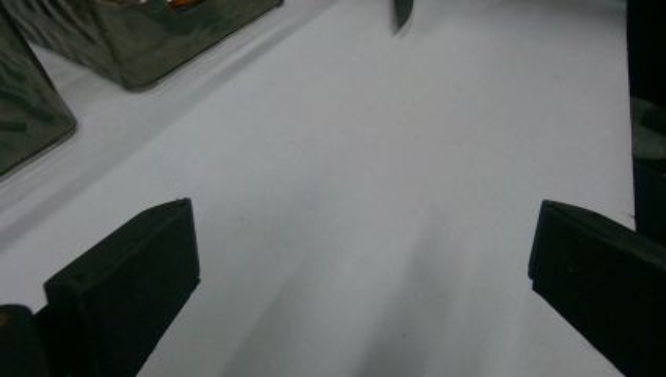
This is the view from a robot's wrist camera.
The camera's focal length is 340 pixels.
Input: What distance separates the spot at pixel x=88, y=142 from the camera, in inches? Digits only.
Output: 6.5
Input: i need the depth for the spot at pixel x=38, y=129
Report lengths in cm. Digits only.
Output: 15.2
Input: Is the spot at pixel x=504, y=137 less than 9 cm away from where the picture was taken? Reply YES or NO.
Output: NO
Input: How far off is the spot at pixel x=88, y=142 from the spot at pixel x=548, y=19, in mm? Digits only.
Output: 368
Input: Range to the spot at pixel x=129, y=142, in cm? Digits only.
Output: 16.9
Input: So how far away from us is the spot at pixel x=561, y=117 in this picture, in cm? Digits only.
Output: 21.9
